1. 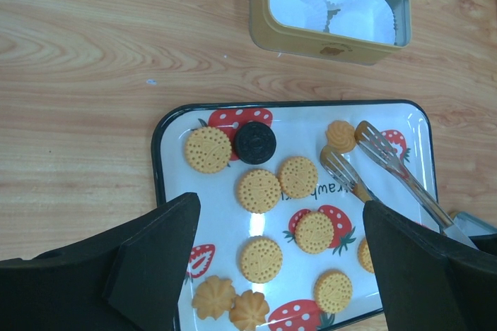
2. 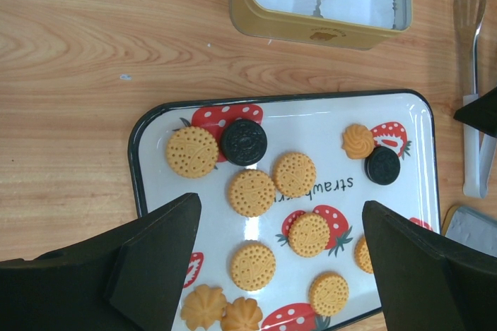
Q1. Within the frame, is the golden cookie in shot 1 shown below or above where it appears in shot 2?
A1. Below

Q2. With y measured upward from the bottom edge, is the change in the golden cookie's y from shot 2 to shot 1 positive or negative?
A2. Negative

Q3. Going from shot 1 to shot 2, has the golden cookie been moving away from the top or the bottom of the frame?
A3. The bottom

